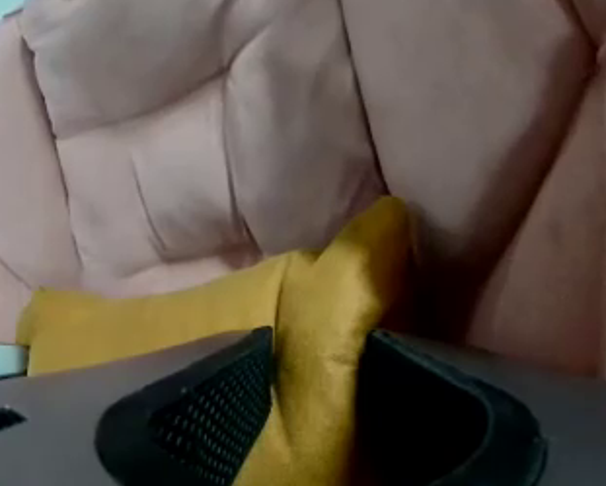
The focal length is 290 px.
Prompt: Tell me the distance from the viewpoint to the spot at column 189, row 229.
Response: 27.1 centimeters.

Prompt: the depth at the spot at column 160, row 186?
Response: 26.1 centimeters.

Prompt: Which one is less deep in the scene, the spot at column 326, row 324 or the spot at column 119, row 155?
Response: The spot at column 326, row 324.

